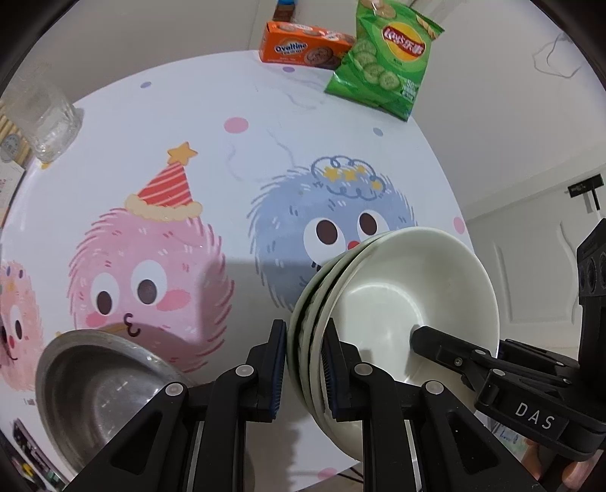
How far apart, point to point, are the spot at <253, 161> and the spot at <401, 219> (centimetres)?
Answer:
Estimated: 16.0 cm.
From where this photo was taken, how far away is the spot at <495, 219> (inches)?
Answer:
Depth: 33.8 in.
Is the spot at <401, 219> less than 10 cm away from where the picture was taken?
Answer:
no
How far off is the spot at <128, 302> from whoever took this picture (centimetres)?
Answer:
The spot at <128, 302> sits about 14.4 cm away.
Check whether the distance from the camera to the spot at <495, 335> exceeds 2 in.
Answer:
yes
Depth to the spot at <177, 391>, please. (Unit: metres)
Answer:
Looks like 0.062 m.
